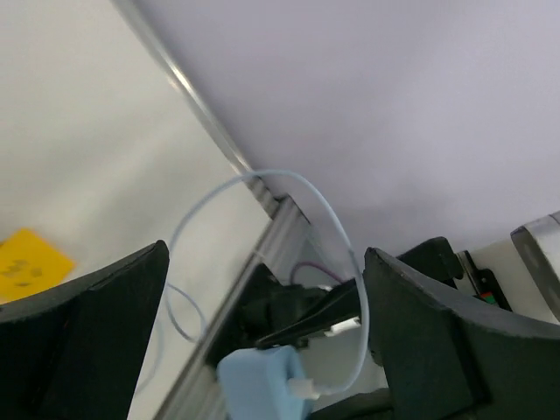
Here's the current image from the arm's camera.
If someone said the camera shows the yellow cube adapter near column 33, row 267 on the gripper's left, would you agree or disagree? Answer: agree
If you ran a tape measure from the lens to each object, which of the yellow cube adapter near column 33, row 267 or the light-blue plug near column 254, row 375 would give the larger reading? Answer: the yellow cube adapter
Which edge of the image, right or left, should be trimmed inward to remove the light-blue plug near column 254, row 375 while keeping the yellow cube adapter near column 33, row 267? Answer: right
